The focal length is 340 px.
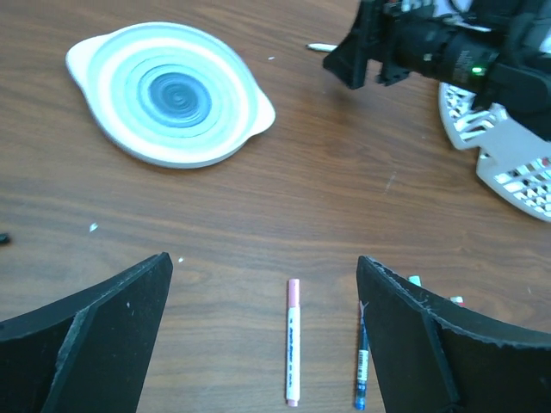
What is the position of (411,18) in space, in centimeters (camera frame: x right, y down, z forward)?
(14.3, -21.0, 36.5)

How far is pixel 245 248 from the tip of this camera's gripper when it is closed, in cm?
22.0

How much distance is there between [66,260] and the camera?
30.1 cm

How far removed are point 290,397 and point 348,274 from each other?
14.7 cm

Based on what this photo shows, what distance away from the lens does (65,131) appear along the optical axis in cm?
33.8

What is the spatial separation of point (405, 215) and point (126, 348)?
42.1 centimetres

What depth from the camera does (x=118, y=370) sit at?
100mm

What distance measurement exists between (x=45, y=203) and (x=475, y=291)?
529mm

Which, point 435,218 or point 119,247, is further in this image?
point 435,218

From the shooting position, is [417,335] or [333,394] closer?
[417,335]

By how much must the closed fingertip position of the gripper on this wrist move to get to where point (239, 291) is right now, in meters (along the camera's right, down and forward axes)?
(-0.035, 0.061, 0.200)

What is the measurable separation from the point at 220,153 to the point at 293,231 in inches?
4.74

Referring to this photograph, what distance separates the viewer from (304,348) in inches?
13.84

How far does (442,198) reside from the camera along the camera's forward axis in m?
0.50

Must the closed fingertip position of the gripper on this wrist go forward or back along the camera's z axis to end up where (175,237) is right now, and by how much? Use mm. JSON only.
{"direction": "forward", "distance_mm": 194}

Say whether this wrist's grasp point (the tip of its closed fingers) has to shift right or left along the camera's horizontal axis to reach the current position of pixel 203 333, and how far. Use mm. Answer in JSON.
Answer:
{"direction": "left", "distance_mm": 66}

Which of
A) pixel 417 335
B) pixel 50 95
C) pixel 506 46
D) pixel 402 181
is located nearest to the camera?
pixel 417 335

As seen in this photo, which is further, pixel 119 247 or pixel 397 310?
pixel 119 247

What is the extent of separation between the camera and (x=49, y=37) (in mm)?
366

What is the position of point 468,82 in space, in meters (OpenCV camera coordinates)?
(0.189, -0.128, 0.334)

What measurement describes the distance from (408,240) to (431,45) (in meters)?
0.24

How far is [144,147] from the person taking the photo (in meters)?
0.35

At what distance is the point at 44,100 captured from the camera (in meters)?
0.34

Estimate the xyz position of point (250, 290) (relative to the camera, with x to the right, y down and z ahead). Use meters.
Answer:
(-0.032, 0.085, 0.352)

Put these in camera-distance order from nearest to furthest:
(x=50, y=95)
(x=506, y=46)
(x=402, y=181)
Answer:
(x=506, y=46) < (x=50, y=95) < (x=402, y=181)

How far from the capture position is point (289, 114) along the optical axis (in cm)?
45.0

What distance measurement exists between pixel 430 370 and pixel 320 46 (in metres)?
0.52
